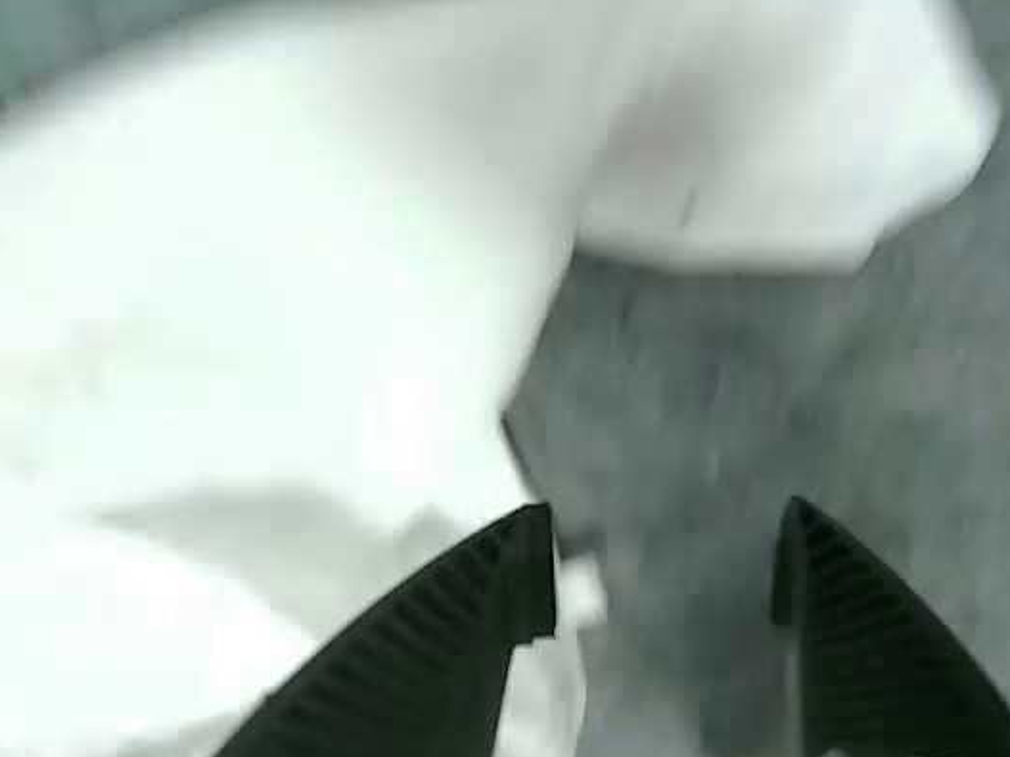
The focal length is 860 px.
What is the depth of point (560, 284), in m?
0.231
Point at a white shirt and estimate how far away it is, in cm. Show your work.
Location: (282, 303)
Edge pixels: (190, 28), (501, 438)
Span in the image = sqrt((501 - 190)^2 + (438 - 28)^2) = 515 px
Actual span ≈ 13.3 cm
Distance = focal length * actual span / span in the image = 860 * 13.3 / 515 = 22.2 cm
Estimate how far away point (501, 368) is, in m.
0.234
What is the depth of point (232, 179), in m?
0.224
